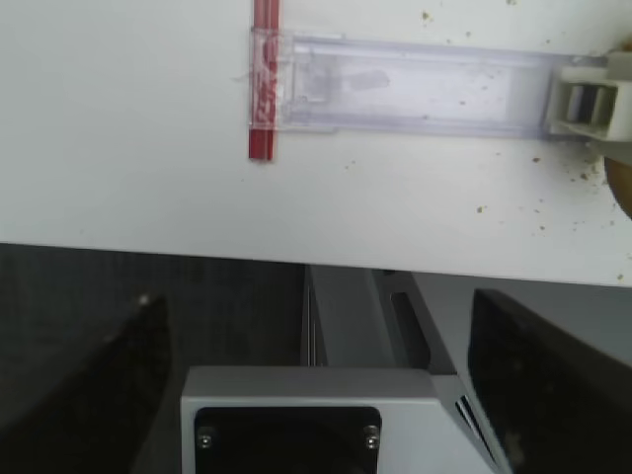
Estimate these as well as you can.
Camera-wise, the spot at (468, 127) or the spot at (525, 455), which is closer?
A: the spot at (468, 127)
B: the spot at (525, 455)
B
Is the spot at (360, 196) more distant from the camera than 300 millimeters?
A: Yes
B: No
B
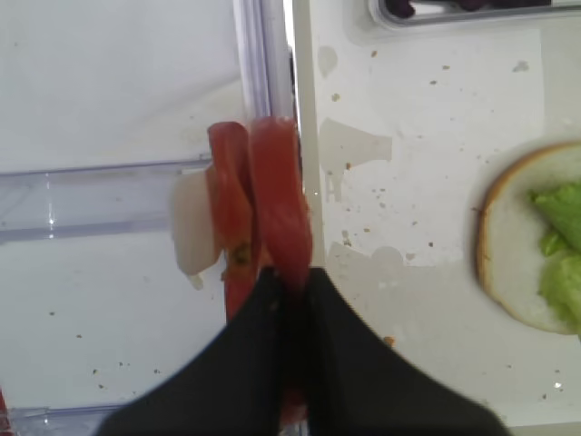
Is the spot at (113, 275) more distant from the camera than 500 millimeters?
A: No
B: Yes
A
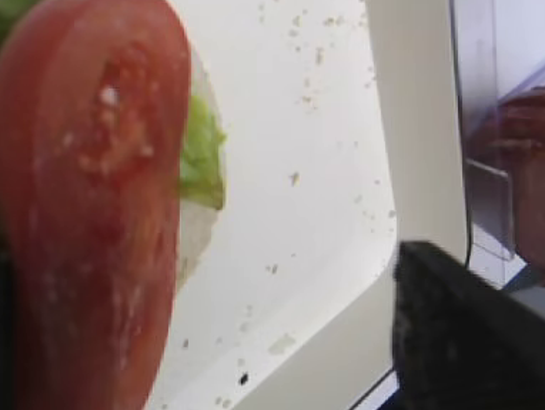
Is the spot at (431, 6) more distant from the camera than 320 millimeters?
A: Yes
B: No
B
